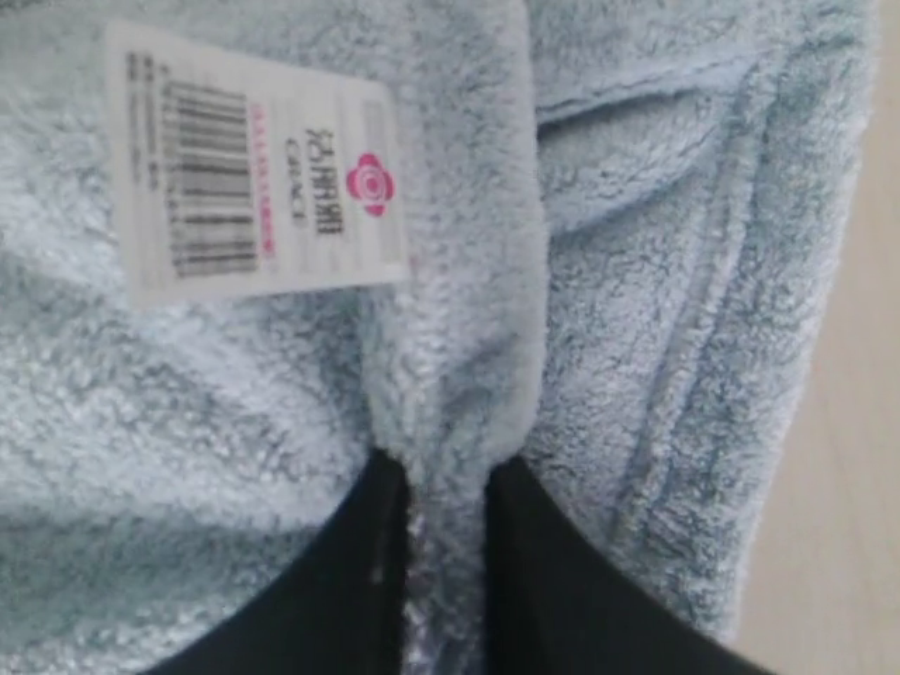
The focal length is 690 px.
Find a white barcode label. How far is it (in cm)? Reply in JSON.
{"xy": [253, 169], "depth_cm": 9.8}
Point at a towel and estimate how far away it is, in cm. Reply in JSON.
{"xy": [661, 281], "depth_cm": 12.4}
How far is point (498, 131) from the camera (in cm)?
11.9
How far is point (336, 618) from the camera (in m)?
0.068
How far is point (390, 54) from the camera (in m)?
0.116
